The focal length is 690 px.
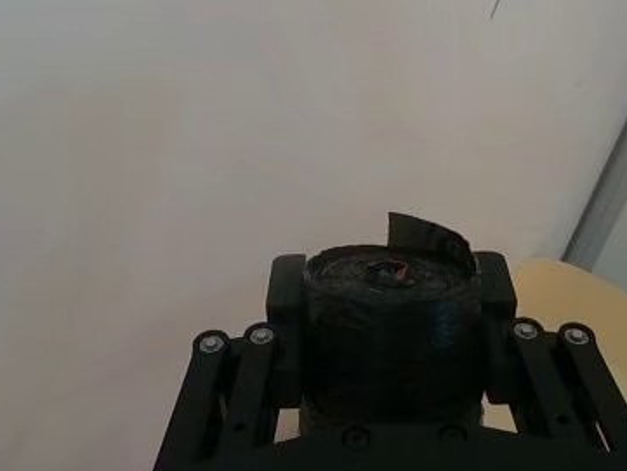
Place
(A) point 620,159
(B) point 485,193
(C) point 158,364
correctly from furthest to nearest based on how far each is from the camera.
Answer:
(A) point 620,159 > (B) point 485,193 > (C) point 158,364

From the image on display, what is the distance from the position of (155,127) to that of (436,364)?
140 millimetres

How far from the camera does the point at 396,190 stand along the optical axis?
426 millimetres

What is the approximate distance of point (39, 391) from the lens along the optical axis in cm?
26.8

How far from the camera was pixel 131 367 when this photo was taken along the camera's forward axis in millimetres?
305

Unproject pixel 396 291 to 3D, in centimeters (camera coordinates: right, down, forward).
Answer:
(1.9, 1.2, 15.1)

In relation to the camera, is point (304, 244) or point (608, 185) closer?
point (304, 244)

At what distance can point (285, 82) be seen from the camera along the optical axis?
0.282 meters

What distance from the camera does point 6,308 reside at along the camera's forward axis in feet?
0.769

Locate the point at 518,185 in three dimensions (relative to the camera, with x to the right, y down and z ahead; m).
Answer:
(0.195, -0.048, 0.636)

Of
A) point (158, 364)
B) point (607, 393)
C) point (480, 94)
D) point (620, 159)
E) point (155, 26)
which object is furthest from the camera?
point (620, 159)

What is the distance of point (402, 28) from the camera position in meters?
0.329

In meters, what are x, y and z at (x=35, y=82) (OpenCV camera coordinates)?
(-0.079, -0.044, 0.198)

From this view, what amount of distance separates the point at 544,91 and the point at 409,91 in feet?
0.770

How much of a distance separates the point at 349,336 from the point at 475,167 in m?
0.390

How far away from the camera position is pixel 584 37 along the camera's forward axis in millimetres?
561

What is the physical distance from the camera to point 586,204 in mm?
959

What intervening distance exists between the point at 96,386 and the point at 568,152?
58.6cm

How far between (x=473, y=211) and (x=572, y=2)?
18.4 cm

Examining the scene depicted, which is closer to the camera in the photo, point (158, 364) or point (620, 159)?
point (158, 364)

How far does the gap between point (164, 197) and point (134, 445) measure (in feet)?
0.461

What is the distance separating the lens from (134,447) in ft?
1.118

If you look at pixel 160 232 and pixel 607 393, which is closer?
pixel 607 393
